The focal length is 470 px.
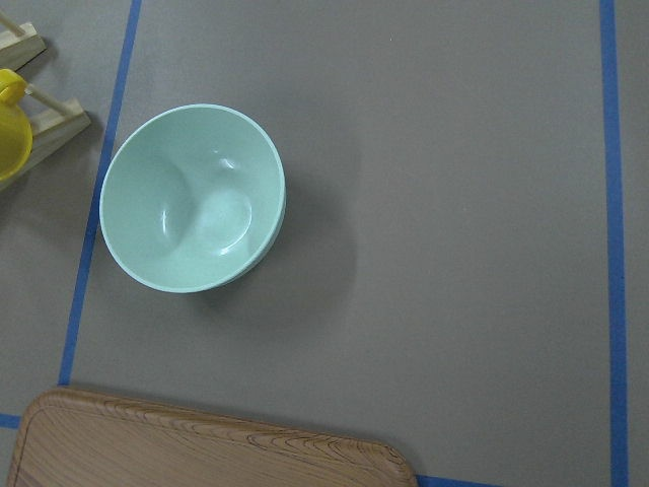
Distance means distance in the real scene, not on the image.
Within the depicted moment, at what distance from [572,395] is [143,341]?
0.308 m

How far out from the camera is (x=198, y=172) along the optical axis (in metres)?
0.373

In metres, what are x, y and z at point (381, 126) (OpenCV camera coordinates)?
(0.044, -0.094, 0.370)

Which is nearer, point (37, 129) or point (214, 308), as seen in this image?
point (214, 308)

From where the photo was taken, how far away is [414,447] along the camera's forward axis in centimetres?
31.5

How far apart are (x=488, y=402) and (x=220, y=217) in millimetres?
236

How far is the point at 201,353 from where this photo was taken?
355 millimetres

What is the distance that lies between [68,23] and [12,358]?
1.024 feet

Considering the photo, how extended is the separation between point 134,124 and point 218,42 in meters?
0.103

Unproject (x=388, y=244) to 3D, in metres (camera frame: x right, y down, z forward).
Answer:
(0.047, -0.002, 0.348)

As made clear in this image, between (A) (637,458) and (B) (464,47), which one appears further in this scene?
(B) (464,47)

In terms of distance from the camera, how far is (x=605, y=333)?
1.016 feet

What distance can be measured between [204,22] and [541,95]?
0.291m

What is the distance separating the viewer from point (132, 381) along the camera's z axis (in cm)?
36.0

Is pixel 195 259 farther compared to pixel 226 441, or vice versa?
pixel 195 259

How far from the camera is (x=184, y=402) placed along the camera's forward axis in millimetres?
349

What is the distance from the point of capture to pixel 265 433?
12.79 inches

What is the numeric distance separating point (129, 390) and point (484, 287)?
0.274 meters

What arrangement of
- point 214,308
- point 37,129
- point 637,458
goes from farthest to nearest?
point 37,129, point 214,308, point 637,458

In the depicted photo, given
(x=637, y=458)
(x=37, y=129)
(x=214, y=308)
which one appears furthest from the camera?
(x=37, y=129)

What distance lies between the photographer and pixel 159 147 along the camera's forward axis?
35.3cm

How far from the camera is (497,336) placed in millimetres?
321

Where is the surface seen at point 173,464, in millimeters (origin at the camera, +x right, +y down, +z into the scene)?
(-106, 153, 331)
